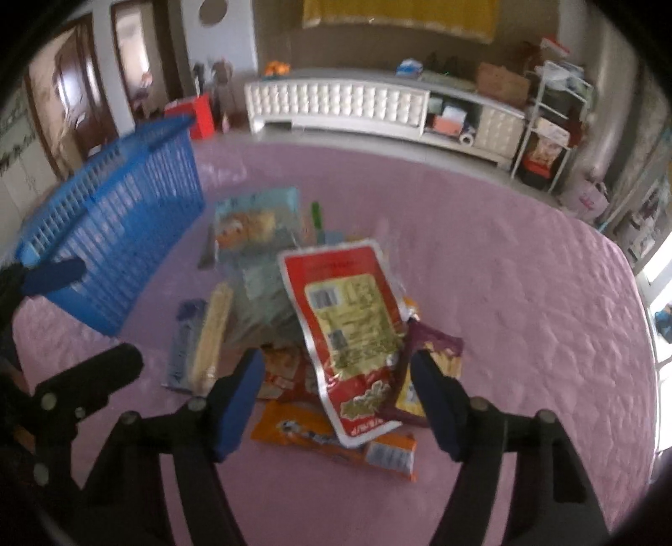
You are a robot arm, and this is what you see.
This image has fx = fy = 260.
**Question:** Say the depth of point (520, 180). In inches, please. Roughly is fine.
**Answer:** Roughly 46 inches.

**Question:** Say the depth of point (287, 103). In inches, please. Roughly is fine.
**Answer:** Roughly 51 inches.

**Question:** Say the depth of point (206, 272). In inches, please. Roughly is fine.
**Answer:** Roughly 9 inches.

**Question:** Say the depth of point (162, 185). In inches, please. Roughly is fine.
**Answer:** Roughly 8 inches.

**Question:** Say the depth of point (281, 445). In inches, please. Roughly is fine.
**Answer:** Roughly 6 inches.

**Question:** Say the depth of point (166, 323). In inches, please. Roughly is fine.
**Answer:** Roughly 8 inches.

